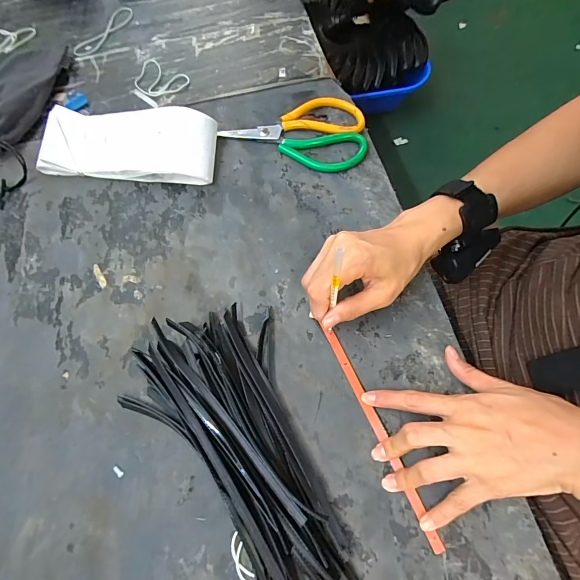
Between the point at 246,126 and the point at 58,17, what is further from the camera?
the point at 58,17

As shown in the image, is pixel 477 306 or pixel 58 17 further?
pixel 58 17

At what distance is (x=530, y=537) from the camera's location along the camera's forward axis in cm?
27.4

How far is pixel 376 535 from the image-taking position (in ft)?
0.92

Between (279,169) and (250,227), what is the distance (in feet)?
0.28

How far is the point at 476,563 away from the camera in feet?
0.88

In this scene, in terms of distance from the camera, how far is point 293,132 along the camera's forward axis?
1.418 ft

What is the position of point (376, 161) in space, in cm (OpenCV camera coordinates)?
(10.4, -15.5, 41.8)

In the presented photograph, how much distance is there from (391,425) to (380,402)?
0.02 meters

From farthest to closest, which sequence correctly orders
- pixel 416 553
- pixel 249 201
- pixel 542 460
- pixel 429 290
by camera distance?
pixel 249 201 > pixel 429 290 > pixel 416 553 > pixel 542 460

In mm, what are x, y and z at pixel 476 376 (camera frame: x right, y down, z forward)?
(162, 75, 301)

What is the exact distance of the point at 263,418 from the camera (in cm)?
30.4

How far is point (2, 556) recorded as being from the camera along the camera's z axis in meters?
0.28

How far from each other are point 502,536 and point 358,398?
148 millimetres

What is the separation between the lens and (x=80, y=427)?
1.047 feet

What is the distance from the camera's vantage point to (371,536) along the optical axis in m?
0.28

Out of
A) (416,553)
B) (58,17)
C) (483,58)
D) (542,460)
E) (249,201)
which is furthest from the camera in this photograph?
(483,58)

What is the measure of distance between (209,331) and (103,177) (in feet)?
0.77

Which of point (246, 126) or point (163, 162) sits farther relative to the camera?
point (246, 126)

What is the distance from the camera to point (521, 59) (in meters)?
1.44

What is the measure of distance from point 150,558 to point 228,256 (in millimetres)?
275

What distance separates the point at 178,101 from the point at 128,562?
1.607 ft

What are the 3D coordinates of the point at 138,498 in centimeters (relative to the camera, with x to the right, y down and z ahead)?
(-12.9, 17.8, 29.7)
